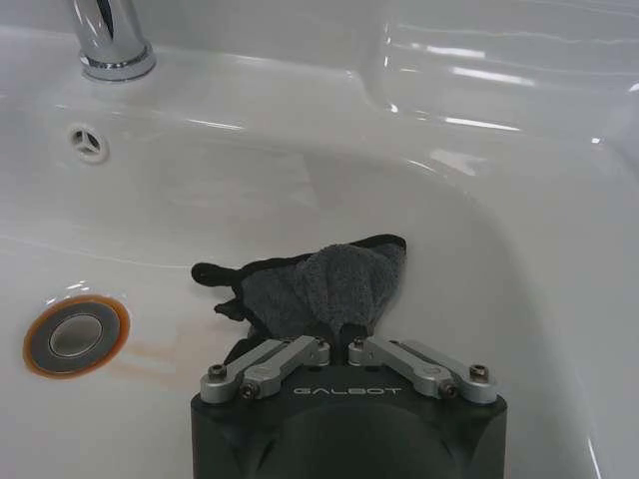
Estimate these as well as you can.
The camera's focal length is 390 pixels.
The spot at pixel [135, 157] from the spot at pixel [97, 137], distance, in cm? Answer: 2.8 centimeters
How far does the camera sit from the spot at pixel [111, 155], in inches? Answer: 10.8 inches
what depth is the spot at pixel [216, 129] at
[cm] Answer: 25.6 centimeters
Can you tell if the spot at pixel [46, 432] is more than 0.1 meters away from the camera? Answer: yes
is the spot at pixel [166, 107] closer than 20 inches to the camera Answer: yes
